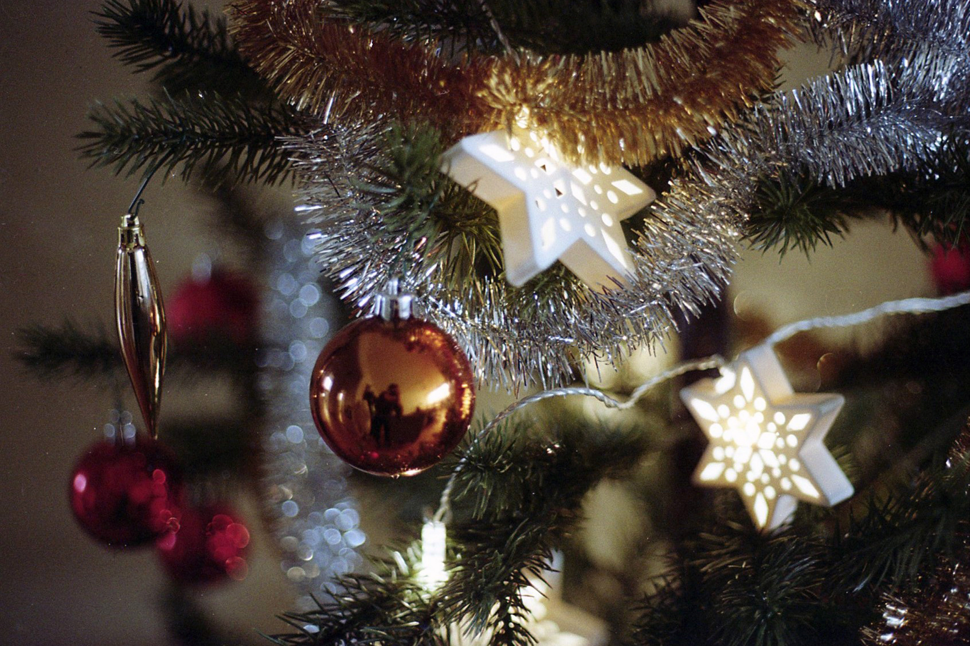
Quick check: width of the copper bauble ornament at column 391, row 392? Give it in cm.
roughly 6 centimeters

Quick check: width of the gold teardrop icicle ornament at column 140, row 318? Give it in cm.
About 2 centimeters, judging by the image.

Length of the perforated star ornament at column 551, row 205? Give it in cm.
8 centimeters end to end.

From this vantage point, how far off is the copper bauble ornament at column 391, row 392? Give it in cm.
Somewhere near 32 centimeters.

For this image, determine the depth of the perforated star ornament at column 551, row 205. Give it in cm.
Close to 35 centimeters.

